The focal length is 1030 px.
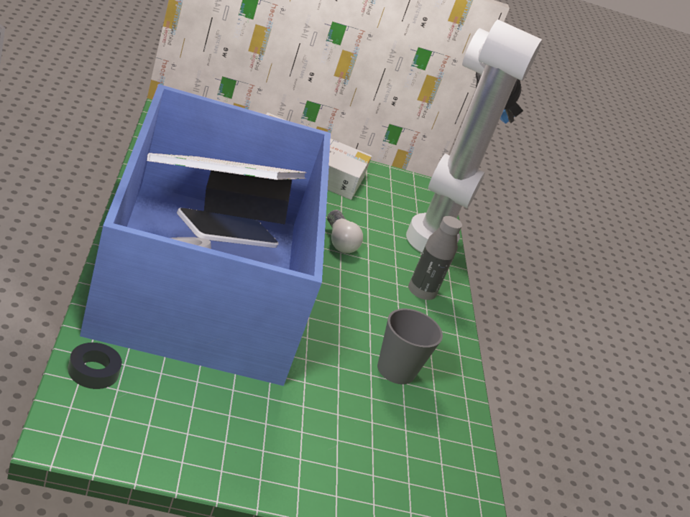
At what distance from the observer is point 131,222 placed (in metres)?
1.48

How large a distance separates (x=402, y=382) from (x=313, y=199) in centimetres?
28.1

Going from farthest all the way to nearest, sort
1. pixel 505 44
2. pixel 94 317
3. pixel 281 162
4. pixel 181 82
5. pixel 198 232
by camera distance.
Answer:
1. pixel 181 82
2. pixel 281 162
3. pixel 505 44
4. pixel 198 232
5. pixel 94 317

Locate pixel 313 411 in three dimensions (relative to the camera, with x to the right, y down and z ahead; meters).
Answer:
(-0.039, 0.192, 1.281)

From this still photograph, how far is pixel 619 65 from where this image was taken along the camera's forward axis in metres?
5.24

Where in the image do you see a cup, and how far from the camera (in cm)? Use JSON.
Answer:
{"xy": [405, 354], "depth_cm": 133.6}

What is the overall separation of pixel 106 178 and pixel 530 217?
148.7 cm

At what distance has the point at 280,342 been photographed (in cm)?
126.2

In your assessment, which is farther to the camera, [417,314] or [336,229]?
[336,229]

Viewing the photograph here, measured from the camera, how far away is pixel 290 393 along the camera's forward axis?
129.5 cm

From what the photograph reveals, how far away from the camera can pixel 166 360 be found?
1274 millimetres

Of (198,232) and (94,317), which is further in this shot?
(198,232)

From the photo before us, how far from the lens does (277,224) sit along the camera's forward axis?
1592 millimetres

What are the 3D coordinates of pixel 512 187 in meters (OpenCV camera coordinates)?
(0.616, -0.260, 3.766)

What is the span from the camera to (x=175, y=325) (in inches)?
49.21

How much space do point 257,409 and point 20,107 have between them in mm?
2225

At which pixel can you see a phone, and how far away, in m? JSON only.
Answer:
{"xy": [227, 228], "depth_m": 1.388}

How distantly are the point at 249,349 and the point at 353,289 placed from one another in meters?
0.29

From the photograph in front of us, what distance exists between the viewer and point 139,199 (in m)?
1.53
